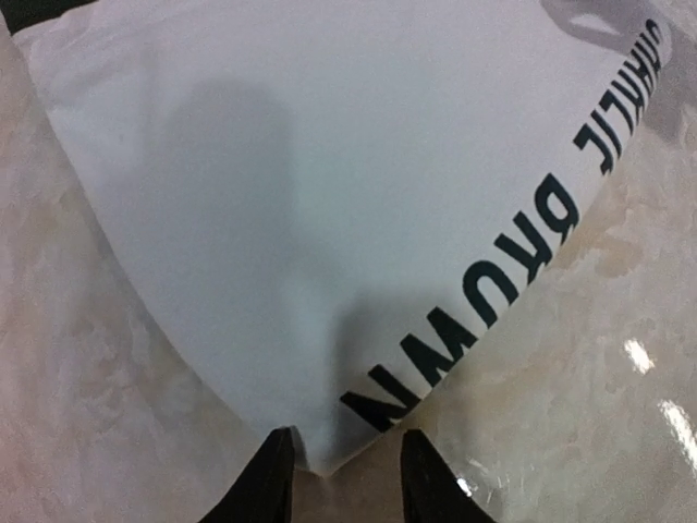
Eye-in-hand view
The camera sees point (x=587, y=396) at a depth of 10.7cm.
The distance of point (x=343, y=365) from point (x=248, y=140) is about 7.1cm.
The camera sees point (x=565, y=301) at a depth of 11.4cm.
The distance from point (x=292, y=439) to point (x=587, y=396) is 10.2cm.
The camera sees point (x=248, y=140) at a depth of 10.7cm.
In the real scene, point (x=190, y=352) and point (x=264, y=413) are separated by 2.8cm, point to point.
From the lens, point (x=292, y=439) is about 9.3cm away.
